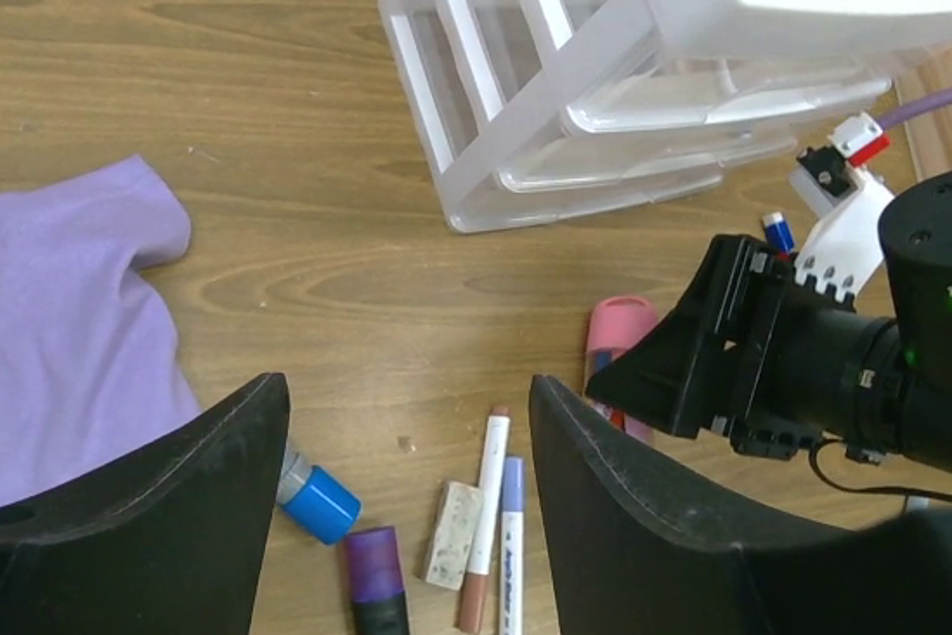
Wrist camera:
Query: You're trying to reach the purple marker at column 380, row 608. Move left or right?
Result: left
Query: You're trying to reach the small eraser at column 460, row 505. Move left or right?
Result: right
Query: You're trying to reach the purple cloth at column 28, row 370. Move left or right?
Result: left
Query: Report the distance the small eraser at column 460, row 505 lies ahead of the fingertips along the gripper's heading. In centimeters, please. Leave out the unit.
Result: 7.1
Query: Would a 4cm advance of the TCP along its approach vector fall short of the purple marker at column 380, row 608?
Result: No
